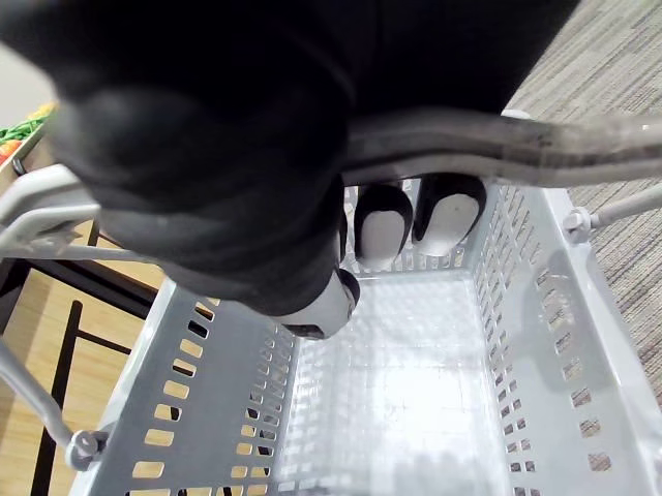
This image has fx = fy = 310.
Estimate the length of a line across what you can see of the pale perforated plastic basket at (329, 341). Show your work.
Physical span ≈ 26.1 cm
Edges: (139, 341), (629, 341)
Span in the image = 629 - 139 = 490 px
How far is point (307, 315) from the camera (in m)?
0.090
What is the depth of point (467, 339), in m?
0.327
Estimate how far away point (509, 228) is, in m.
0.242
